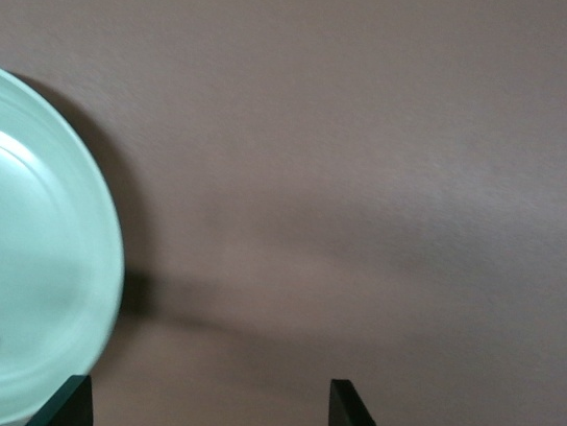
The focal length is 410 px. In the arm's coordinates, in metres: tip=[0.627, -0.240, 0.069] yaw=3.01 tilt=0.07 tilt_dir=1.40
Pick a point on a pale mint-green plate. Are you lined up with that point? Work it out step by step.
Pale mint-green plate: pixel (11, 239)
Where the gripper would land: (219, 335)
Offset right in the image ≈ -0.112 m
Offset up in the image ≈ 0.060 m
Image right, in the arm's axes = (cos(yaw), sin(yaw)) = (cos(3.01), sin(3.01)) = (-0.991, 0.131)
Image up, in the arm's axes = (-sin(yaw), cos(yaw)) = (-0.131, -0.991)
Move = offset right · image right + offset up · image up = -0.112 · (-0.991, 0.131) + 0.060 · (-0.131, -0.991) = (0.103, -0.074) m
Goal = tip + move = (0.627, -0.240) + (0.103, -0.074) = (0.730, -0.314) m
Length of the move = √(0.103² + (-0.074)²) = 0.127 m
Lined up (within 0.02 m)? 0.127 ≥ 0.02, so no
